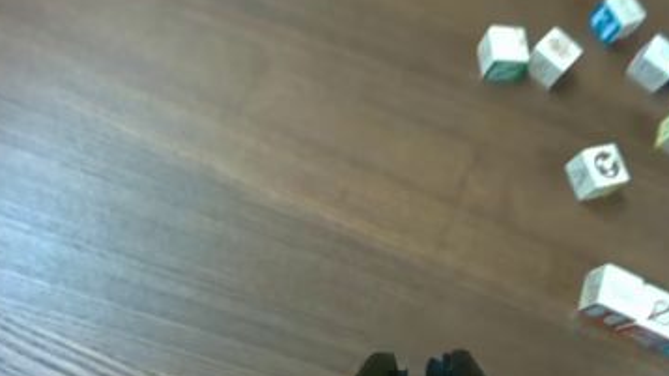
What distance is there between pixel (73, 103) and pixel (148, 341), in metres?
It's about 0.162 metres.
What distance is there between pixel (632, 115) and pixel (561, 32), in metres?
It's about 0.092 metres.
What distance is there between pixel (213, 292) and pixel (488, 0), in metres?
It's about 0.317 metres.
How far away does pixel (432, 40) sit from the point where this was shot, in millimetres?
The depth is 470 millimetres.
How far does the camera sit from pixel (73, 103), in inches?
16.4 inches or so.
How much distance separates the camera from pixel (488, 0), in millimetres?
Somewhere near 492 millimetres.
